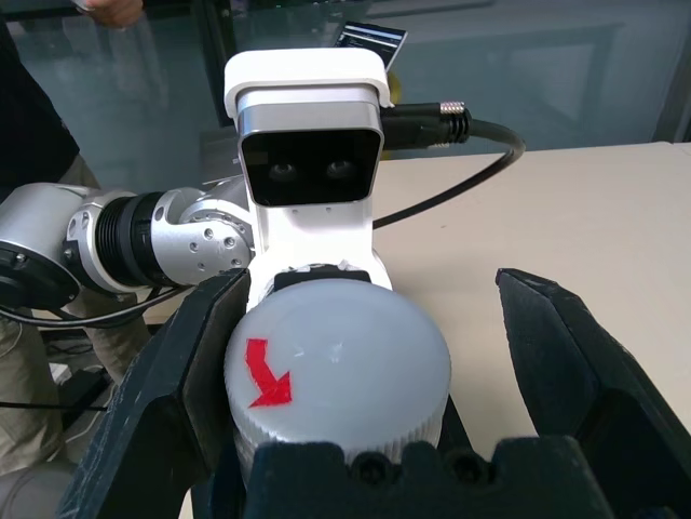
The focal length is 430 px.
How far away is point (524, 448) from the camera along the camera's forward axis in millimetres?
60

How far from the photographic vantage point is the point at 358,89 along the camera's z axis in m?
0.15

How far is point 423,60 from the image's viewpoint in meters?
0.99

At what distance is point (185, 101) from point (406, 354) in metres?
1.11

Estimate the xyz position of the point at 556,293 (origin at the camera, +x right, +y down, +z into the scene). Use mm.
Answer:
(52, 8, 101)

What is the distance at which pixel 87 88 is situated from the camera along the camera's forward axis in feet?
3.42

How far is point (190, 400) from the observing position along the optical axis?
0.08 meters

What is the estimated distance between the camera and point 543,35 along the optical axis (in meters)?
0.95

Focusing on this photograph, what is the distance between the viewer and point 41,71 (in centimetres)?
101.5

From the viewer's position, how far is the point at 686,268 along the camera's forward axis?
15.30 inches

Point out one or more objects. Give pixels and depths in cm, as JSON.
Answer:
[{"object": "person", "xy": [43, 142], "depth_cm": 63.3}]

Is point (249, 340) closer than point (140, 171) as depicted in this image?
Yes

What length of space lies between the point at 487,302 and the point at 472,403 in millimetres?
114

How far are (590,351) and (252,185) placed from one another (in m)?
0.12

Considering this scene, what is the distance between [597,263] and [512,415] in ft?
0.70

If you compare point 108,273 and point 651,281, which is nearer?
point 108,273

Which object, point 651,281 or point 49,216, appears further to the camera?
point 651,281

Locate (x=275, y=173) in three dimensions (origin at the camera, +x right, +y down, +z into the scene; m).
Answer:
(-0.023, -0.031, 0.157)
